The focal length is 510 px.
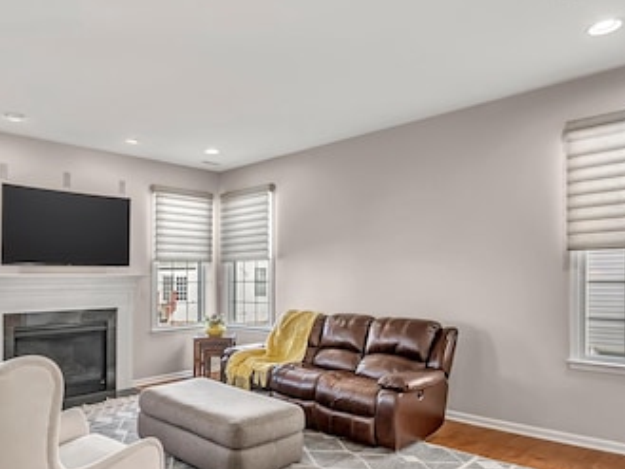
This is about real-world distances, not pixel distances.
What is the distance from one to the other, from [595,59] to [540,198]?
100cm

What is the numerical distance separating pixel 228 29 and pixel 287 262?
10.7 ft

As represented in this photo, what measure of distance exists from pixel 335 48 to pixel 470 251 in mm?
2155

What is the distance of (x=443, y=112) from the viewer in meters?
4.90

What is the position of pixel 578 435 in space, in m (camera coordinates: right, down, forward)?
(1.96, 1.53, 3.97)

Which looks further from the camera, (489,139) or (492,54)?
(489,139)

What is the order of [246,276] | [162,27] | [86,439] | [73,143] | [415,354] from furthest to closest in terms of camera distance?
[246,276], [73,143], [415,354], [162,27], [86,439]

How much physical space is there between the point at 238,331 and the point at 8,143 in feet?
11.1

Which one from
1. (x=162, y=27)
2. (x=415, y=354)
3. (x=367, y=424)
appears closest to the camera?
(x=162, y=27)

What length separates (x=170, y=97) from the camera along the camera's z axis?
13.6ft

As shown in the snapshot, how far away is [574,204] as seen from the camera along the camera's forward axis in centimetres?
412

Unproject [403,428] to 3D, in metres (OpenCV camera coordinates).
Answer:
(0.65, 1.43, 3.69)

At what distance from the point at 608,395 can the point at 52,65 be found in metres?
4.57

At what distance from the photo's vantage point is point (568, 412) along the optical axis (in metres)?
4.02

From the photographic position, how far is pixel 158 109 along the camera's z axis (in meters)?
4.38

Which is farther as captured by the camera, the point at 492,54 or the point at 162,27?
the point at 492,54

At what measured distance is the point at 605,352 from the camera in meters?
4.00

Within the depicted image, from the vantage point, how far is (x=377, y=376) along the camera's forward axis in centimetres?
416

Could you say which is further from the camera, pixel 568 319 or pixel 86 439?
pixel 568 319

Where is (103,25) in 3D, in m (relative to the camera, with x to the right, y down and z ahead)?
(-1.23, -1.20, 2.96)

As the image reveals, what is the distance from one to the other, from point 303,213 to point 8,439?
4.47 m

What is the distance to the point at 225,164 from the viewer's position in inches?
256

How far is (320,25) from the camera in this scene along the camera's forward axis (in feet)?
10.3
